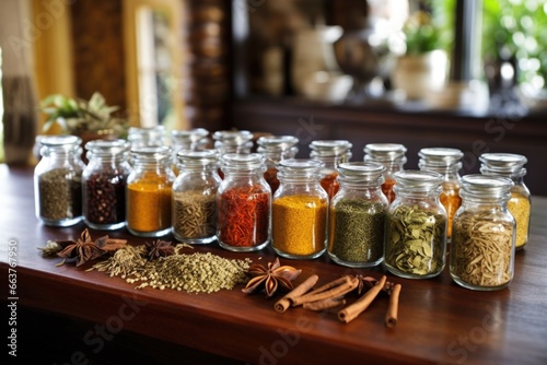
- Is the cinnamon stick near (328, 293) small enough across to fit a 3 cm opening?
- yes
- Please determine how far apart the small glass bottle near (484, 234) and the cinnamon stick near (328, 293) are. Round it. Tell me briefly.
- 14 cm
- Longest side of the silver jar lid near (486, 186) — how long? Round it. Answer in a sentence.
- It's about 4 cm long.
